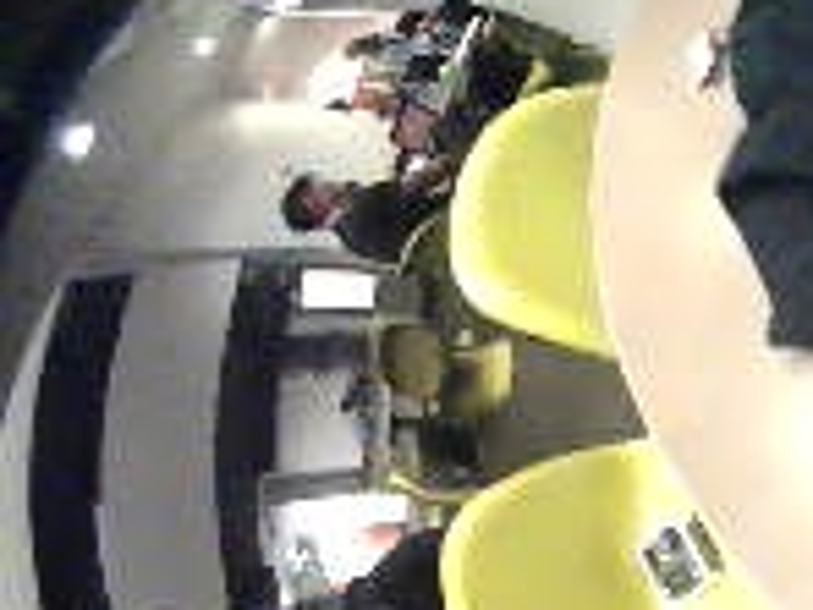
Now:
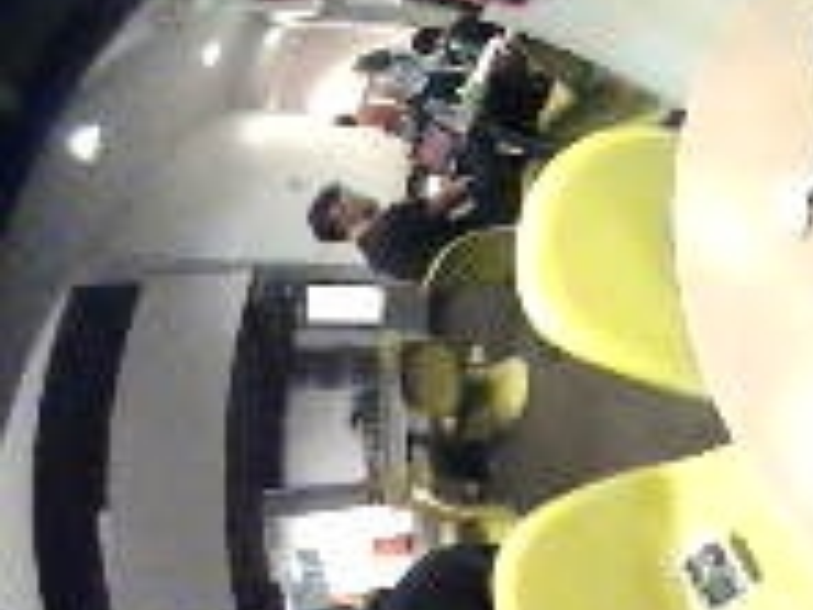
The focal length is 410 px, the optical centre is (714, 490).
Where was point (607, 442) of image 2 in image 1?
[587, 425]
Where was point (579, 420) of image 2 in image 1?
[563, 402]
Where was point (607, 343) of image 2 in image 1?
[531, 303]
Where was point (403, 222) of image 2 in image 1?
[376, 205]
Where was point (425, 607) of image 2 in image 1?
[397, 593]
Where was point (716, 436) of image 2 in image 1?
hidden
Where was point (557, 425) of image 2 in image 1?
[542, 408]
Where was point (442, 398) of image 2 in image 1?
[425, 382]
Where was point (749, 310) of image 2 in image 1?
[657, 249]
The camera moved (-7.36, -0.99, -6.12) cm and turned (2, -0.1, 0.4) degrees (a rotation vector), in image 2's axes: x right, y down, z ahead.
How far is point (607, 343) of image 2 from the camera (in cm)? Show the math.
Same point in image 1: (531, 303)
Lens distortion: too large to triangulate
Estimated depth: about 50.7 cm
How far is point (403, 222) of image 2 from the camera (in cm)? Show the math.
Same point in image 1: (376, 205)
Lens distortion: too large to triangulate
Estimated depth: about 107.9 cm
